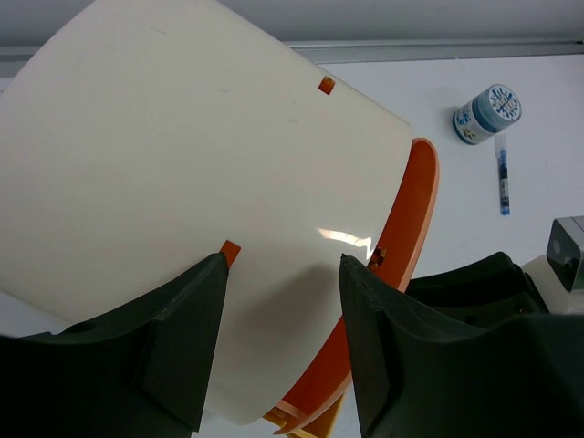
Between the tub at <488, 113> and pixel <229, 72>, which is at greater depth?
Measured from the camera, the farther of the tub at <488, 113> and pixel <229, 72> is the tub at <488, 113>.
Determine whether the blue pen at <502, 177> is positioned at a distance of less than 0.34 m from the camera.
Nope.
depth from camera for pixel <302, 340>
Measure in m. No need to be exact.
In this image, the depth of pixel <302, 340> is roughly 0.16 m.
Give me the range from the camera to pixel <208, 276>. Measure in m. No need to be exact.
The z-distance from the camera to pixel <208, 276> is 0.12 m.
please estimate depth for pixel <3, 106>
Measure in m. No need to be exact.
The depth at pixel <3, 106> is 0.14 m.
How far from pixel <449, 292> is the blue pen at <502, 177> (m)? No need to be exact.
A straight line from the blue pen at <502, 177> to pixel <449, 292> would be 0.37 m long.
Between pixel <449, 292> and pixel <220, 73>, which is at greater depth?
Of the two, pixel <449, 292> and pixel <220, 73>, the farther is pixel <449, 292>.
